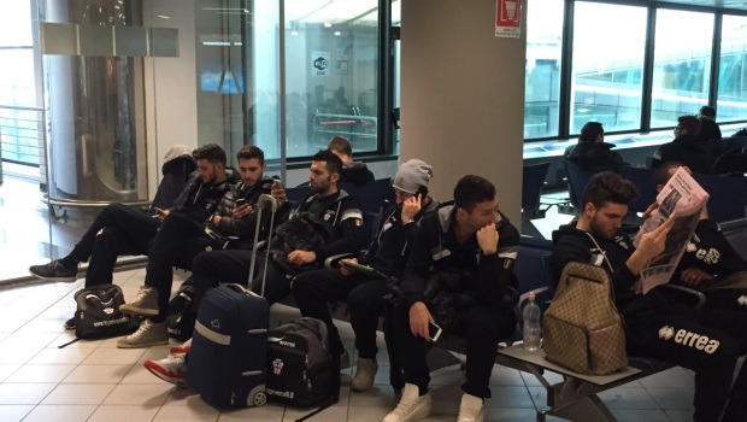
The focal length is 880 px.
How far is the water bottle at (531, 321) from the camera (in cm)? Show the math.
Opposite edges: (530, 291), (533, 351)
Actual size: about 27.1 cm
Size in pixels = sqrt((533 - 530)^2 + (351 - 291)^2) = 60 px
Depth = focal length * actual size / size in pixels = 880 * 27.1 / 60 = 397.5 cm
